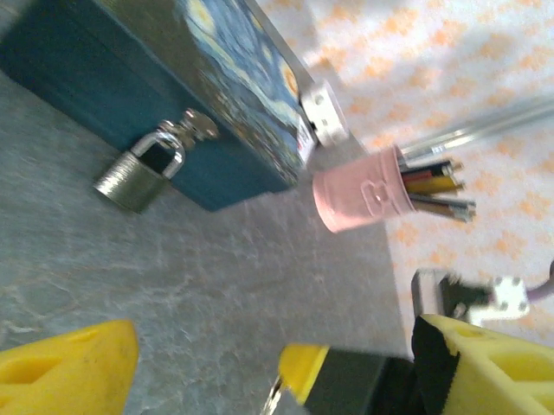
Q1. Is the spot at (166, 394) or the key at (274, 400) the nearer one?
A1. the spot at (166, 394)

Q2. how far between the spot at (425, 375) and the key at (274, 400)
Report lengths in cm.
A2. roughly 21.5 centimeters

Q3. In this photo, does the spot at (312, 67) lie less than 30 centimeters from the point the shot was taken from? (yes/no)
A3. no

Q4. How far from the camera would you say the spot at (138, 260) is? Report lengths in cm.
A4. roughly 20.4 centimeters

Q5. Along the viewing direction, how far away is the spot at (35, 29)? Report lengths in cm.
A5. roughly 14.8 centimeters

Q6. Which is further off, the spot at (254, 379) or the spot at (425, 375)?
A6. the spot at (254, 379)

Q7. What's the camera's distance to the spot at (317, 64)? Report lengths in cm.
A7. roughly 61.9 centimeters

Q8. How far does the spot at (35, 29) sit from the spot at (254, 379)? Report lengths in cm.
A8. roughly 25.7 centimeters

